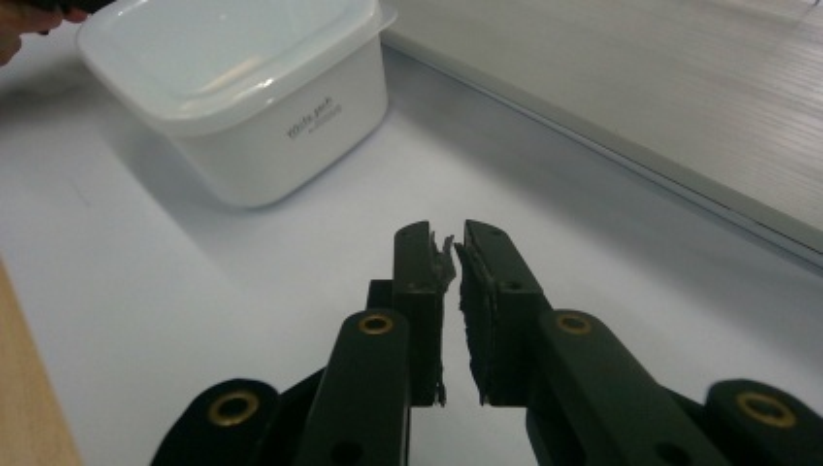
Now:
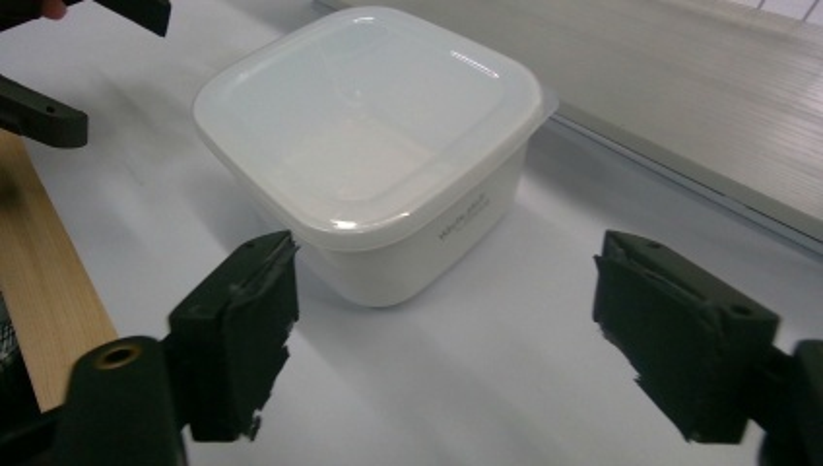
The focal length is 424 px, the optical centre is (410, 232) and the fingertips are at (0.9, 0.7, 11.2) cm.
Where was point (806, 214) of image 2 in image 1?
[811, 226]
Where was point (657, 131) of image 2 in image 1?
[654, 135]
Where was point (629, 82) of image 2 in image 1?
[623, 79]
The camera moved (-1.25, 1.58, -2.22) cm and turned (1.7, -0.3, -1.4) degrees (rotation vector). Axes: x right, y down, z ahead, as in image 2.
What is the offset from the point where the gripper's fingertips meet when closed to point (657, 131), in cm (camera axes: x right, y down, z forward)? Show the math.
In image 1: (654, 135)
Lens distortion: small
With the camera's turn undone = (654, 135) rotated by (-1.7, 0.3, 1.4) degrees = (658, 154)
Shift in y = 154 - 131 = 23 px
Pixels from centre = 154 - 232 = -78 px
Depth = (focal length * move down - pixels from centre * move ahead) / shift = (424 * 1.58 - (-78) * (-2.22)) / 23 = (669.92 - 173.16) / 23 = 496.76 / 23 = 21.6 cm
Right of the camera = (x - centre x) * depth / focal length = (657 - 410) * 21.6 / 424 = 12.6 cm
Down from the camera = (y - centre y) * depth / focal length = (131 - 232) * 21.6 / 424 = -5.1 cm
From the fingertips = (right, down, depth) - fingertips = (12.6, -5.1, 21.6) - (0.9, 0.7, 11.2) = (11.7, -5.8, 10.4) cm
Between the fingers? no
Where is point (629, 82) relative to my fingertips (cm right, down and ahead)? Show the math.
In image 1: (623, 79)
Lens distortion: small
With the camera's turn undone = (623, 79) rotated by (-1.7, 0.3, 1.4) degrees = (627, 98)
Shift in y = 98 - 82 = 16 px
Pixels from centre = 98 - 232 = -134 px
Depth = (focal length * move down - pixels from centre * move ahead) / shift = (424 * 1.58 - (-134) * (-2.22)) / 16 = (669.92 - 297.48) / 16 = 372.44 / 16 = 23.3 cm
Right of the camera ≈ 12.2 cm
Down from the camera ≈ -8.3 cm
From the fingertips = (right, down, depth) - fingertips = (12.2, -8.3, 23.3) - (0.9, 0.7, 11.2) = (11.3, -9.0, 12.1) cm
Between the fingers? no
